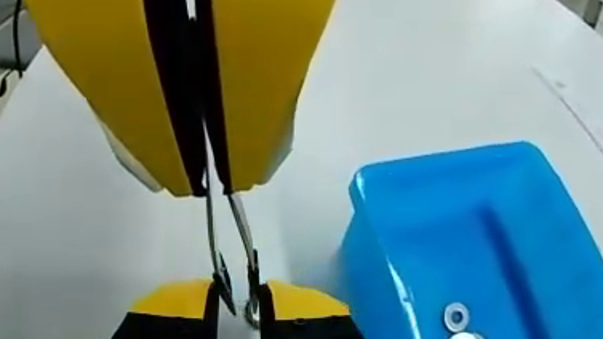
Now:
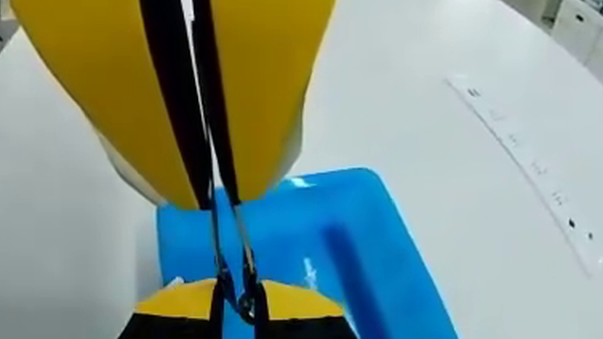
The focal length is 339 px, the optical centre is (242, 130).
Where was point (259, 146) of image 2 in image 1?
moved
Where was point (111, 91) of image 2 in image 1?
moved
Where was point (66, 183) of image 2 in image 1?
hidden
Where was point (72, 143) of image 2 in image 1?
hidden
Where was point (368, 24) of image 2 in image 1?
[454, 11]
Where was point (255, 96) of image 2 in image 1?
moved
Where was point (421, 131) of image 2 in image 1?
[529, 118]
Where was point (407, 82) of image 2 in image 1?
[504, 69]
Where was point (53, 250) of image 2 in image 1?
[164, 245]
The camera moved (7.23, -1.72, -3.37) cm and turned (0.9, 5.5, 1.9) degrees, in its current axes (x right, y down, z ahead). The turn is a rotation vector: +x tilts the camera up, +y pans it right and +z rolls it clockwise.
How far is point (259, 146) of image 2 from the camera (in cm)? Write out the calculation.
Same point in image 1: it moved, so can't triangulate
Depth by eye ≈ 5.4 cm
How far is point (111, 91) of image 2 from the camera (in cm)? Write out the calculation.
Same point in image 1: it moved, so can't triangulate
Depth by eye ≈ 4.8 cm
